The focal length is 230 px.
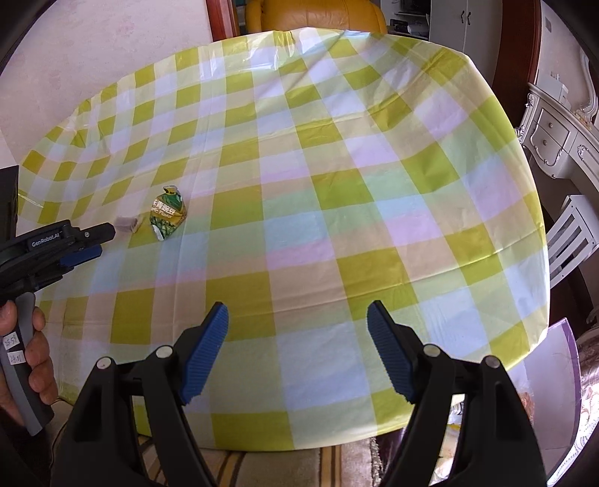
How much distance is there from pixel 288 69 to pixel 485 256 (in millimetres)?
466

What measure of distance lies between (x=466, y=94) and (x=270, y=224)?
11.01 inches

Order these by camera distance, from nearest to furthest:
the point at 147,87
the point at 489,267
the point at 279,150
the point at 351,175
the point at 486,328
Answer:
the point at 486,328, the point at 489,267, the point at 351,175, the point at 279,150, the point at 147,87

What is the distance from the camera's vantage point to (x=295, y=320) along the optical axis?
0.17m

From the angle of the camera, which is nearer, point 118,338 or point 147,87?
point 118,338

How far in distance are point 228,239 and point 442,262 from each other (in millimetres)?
201

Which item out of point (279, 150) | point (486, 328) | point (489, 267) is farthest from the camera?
point (279, 150)

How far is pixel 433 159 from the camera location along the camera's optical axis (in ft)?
0.74

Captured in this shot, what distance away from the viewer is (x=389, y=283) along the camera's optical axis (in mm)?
175

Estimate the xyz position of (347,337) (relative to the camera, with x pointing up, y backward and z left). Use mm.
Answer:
(-65, -154, -35)

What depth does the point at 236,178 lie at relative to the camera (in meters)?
0.27

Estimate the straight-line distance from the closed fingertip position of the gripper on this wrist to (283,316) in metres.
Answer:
0.04

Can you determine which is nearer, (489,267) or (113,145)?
(489,267)

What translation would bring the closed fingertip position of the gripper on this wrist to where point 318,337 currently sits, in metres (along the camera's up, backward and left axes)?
(-0.029, -0.027, -0.013)

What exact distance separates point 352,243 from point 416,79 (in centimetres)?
25.9

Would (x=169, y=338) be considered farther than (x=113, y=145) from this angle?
No

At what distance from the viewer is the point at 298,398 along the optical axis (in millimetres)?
132

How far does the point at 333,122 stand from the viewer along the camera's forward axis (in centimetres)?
29.8

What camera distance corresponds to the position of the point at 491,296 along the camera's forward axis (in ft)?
0.51

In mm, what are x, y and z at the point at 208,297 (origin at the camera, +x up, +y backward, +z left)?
(-42, -180, 75)

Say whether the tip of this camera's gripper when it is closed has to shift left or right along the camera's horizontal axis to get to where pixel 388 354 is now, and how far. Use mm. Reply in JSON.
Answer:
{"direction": "right", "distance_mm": 37}

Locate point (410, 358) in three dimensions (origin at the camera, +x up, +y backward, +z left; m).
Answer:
(-0.040, -0.068, -0.040)

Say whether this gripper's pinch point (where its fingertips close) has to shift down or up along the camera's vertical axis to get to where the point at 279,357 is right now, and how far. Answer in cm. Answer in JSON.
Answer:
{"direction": "down", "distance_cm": 4.1}

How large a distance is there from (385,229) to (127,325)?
262mm

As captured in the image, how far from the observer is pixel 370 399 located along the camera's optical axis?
127 millimetres

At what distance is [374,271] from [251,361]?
0.12 meters

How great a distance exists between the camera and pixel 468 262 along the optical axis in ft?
0.58
